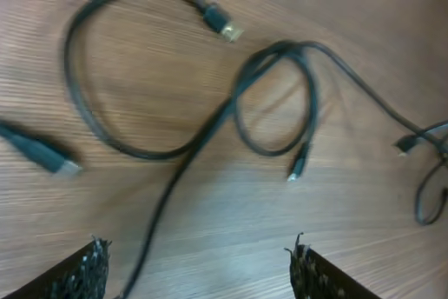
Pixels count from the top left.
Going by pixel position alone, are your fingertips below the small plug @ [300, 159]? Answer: yes
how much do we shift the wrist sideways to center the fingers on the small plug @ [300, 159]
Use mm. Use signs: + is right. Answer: +107
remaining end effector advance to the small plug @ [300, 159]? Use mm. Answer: 207
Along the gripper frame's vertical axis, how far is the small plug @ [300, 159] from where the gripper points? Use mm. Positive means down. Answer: +66
